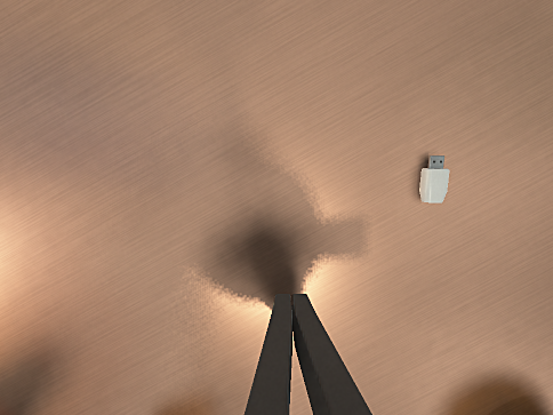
- How far do you reckon the plug at (434,180) is from point (501,286)? In mm, please. Just the number.
= 83
- point (177,176) vs point (517,398), which is further away
= point (517,398)
- Check: the plug at (434,180) nearer than 300 millimeters to camera? Return a boolean.
= true
- How far off is point (174,272) from whoever took this picture? In mm, please. Just the number.
= 169
- Guess how far point (183,42) is from the lens. In mm, please. Just the number.
= 149
- Could you estimate how far point (461,84) is from the camera? In mm, please. Just the number.
= 165
- Estimate the camera's range to point (499,288). In mm, please. Just the number.
= 189
- Along the viewing direction, how far away is point (501,286)? In mm, please. Just the number.
= 189
